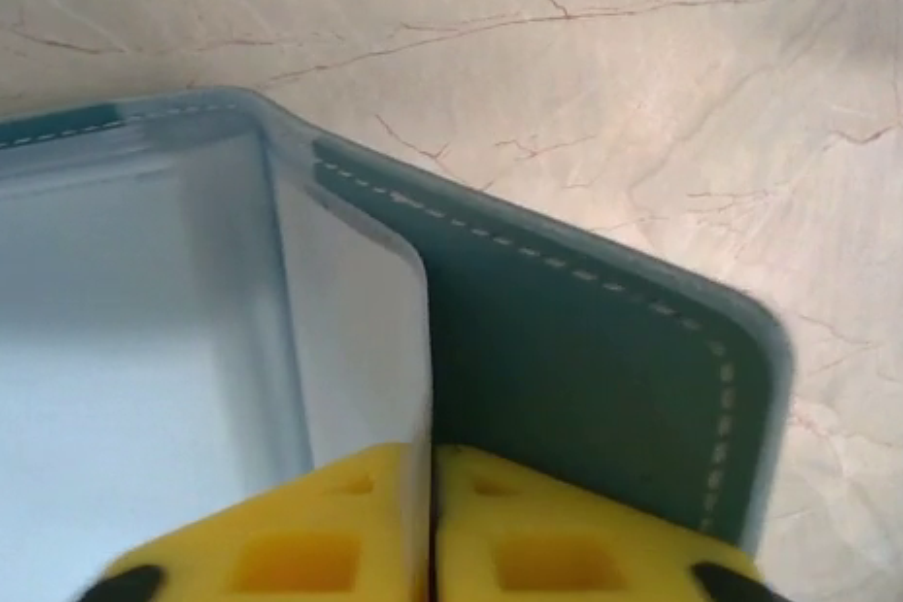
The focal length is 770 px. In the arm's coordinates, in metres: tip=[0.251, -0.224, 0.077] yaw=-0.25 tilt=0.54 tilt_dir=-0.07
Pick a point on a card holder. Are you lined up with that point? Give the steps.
Card holder: at (587, 350)
Where the gripper would land: (288, 324)
Gap right in the picture ≈ 0.005 m
Gap up in the picture ≈ 0.028 m, after correcting for the viewing angle (in raw pixels, the point is below the landing spot)
Picture right, in the arm's axes = (cos(yaw), sin(yaw)) = (cos(-0.25), sin(-0.25)) = (0.969, -0.247)
Picture up, in the arm's axes = (-sin(yaw), cos(yaw)) = (0.247, 0.969)
Move = gap right × picture right + gap up × picture up = 0.005 × (0.969, -0.247) + 0.028 × (0.247, 0.969) = (0.012, 0.026) m
Target = tip + move = (0.251, -0.224) + (0.012, 0.026) = (0.263, -0.198) m
Length of the move = √(0.012² + 0.026²) = 0.029 m
Lined up (within 0.02 m)? 0.029 ≥ 0.02, so no
